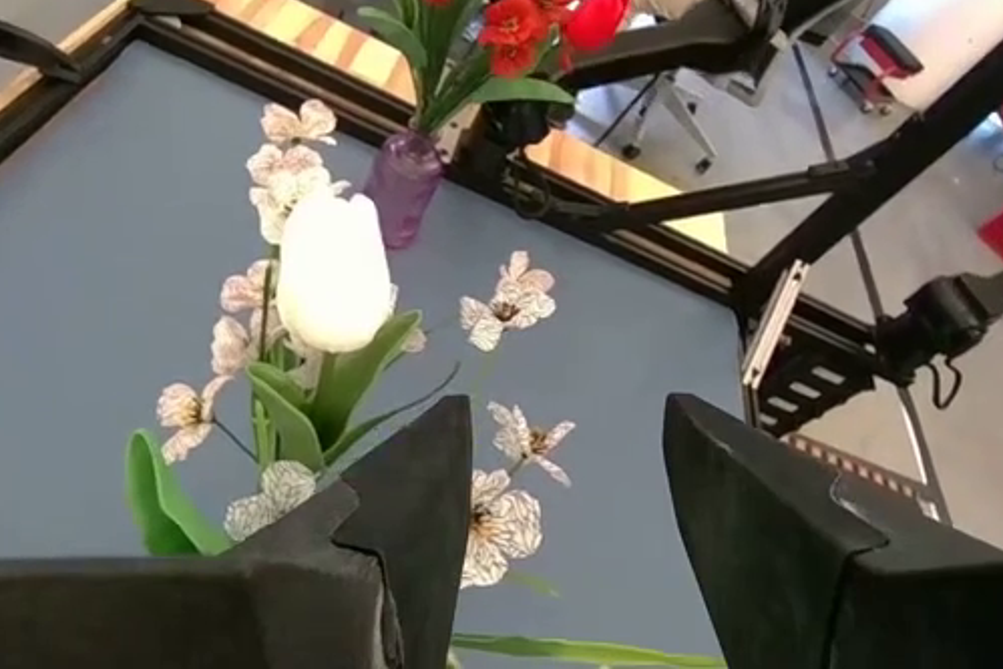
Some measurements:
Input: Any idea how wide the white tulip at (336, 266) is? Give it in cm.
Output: About 3.1 cm.
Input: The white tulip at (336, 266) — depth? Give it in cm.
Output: About 18.3 cm.
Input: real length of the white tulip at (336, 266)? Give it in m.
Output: About 0.045 m.
